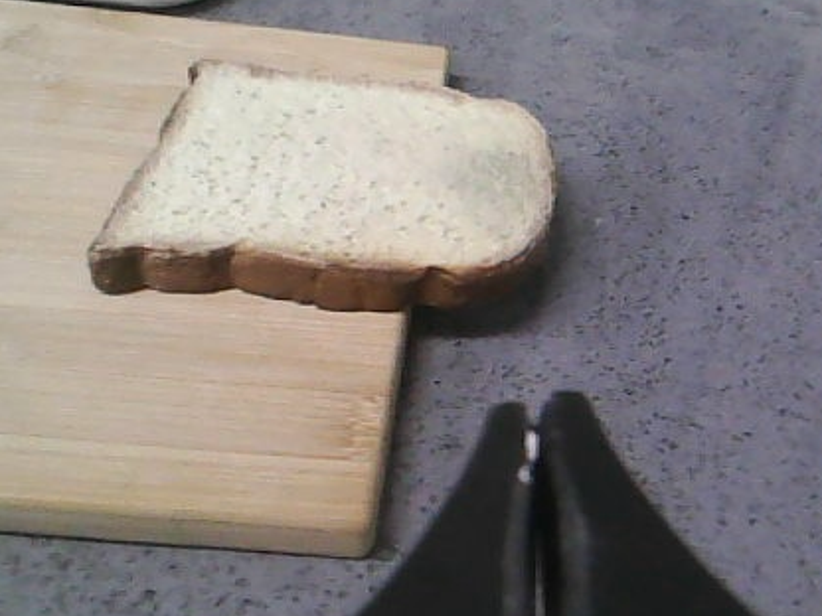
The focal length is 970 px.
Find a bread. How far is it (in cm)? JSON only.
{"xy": [319, 190], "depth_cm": 32.2}
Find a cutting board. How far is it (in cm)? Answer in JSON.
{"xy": [222, 417], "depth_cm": 26.8}
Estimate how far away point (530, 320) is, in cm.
33.1
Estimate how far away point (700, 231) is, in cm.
37.6
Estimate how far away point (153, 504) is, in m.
0.25
